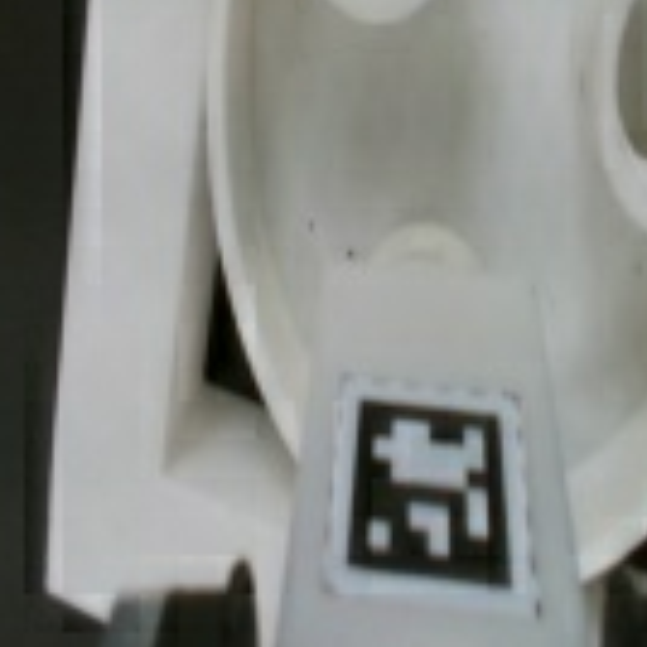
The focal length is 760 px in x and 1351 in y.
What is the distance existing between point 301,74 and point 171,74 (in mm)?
29

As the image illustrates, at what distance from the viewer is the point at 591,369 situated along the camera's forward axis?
0.516ft

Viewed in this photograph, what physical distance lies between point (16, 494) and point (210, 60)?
8.8 centimetres

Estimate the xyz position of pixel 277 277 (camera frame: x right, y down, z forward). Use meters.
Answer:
(-0.009, -0.005, 0.159)

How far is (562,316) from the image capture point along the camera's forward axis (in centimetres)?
15.8

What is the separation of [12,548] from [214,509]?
0.066 m

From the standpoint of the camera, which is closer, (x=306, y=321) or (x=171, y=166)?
(x=171, y=166)

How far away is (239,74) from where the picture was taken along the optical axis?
5.79 inches

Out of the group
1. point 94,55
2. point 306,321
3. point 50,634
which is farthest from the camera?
point 50,634

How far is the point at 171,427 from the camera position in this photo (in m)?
0.155

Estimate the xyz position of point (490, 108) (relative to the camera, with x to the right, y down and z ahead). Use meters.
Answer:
(0.034, -0.025, 0.153)

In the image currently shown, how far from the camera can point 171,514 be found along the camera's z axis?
0.499ft

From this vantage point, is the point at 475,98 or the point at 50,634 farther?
the point at 50,634

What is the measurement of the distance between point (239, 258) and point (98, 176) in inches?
1.04

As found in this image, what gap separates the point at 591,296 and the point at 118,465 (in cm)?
9.7

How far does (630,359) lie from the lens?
0.155 m

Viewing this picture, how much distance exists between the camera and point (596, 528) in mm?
146

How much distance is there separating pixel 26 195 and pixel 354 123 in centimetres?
7.5

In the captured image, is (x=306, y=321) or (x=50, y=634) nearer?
(x=306, y=321)

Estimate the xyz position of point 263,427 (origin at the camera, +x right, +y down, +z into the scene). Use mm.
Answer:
(-13, 13, 170)

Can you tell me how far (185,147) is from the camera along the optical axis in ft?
0.461

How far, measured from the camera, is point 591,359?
15.7 cm

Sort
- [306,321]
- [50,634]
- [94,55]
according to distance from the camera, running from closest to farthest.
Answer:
[94,55] < [306,321] < [50,634]
